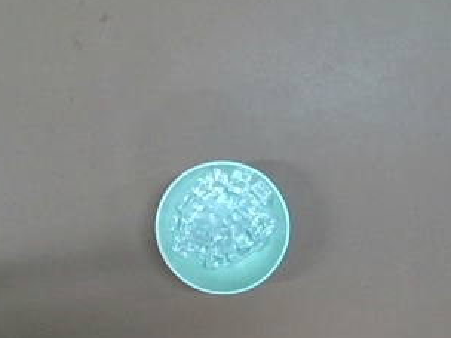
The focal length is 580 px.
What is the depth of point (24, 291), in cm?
64.5
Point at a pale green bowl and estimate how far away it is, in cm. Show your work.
Position in the image: (239, 277)
Edge pixels: (156, 227), (290, 227)
Size in pixels = 290 − 156 = 134 px
Real size ≈ 13.6 cm
Depth = focal length × real size ÷ size in pixels = 580 × 13.6 ÷ 134 = 58.9 cm
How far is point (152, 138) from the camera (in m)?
0.612
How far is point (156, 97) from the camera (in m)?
0.603
